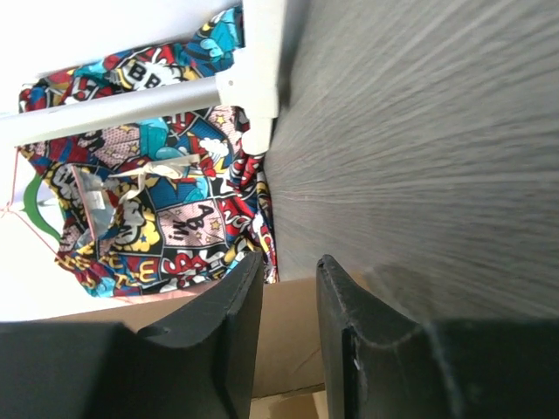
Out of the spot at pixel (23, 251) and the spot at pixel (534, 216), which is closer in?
the spot at pixel (534, 216)
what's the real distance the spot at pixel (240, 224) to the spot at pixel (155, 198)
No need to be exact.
18 centimetres
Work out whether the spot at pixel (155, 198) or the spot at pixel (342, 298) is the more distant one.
the spot at pixel (155, 198)
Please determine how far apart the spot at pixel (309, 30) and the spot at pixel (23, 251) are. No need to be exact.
82 centimetres
